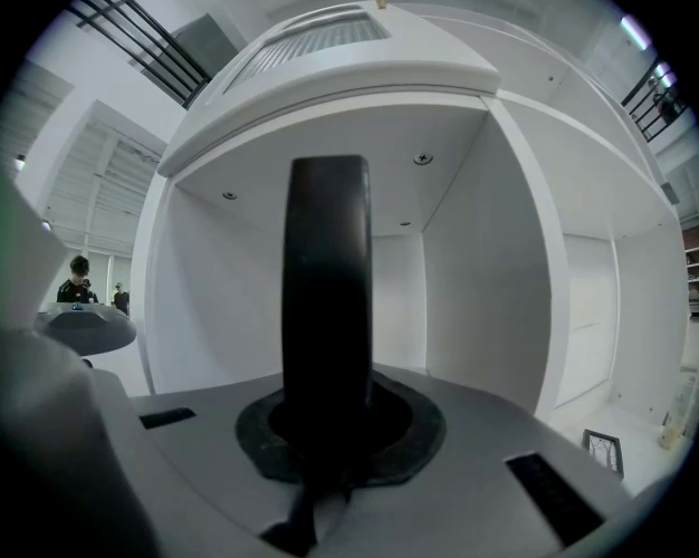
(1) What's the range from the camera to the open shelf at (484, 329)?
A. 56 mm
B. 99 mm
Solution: B
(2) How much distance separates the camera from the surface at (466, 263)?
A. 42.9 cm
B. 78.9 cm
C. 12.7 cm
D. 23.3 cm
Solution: C
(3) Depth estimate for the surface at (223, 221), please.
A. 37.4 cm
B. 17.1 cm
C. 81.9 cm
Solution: B
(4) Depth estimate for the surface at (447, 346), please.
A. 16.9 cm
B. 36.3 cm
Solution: A
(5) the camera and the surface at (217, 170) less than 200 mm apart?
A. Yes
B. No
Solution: A
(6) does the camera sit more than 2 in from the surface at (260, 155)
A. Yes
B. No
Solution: A
